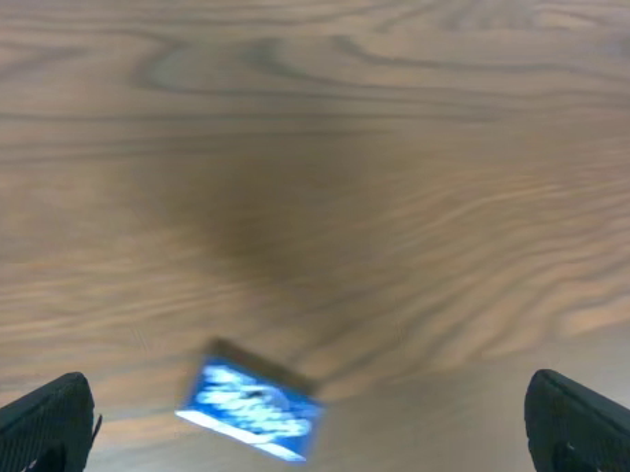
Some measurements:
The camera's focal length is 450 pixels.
Query: The blue pack within 440 millimeters of the fingers' ends?
Result: yes
